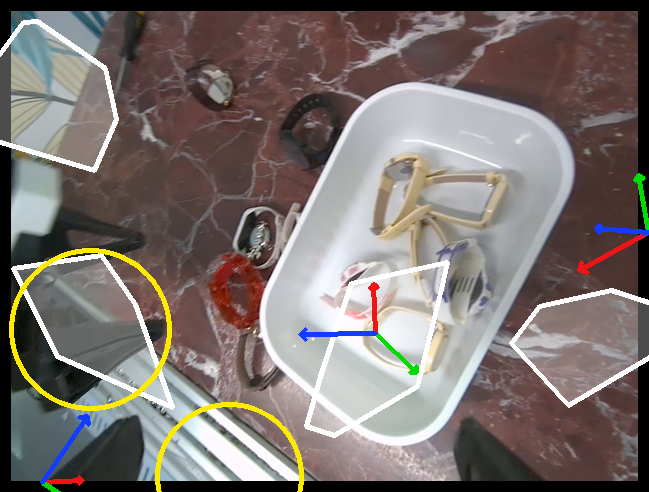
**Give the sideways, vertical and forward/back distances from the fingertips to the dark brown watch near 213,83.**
0.105m to the left, 0.081m up, 0.401m forward

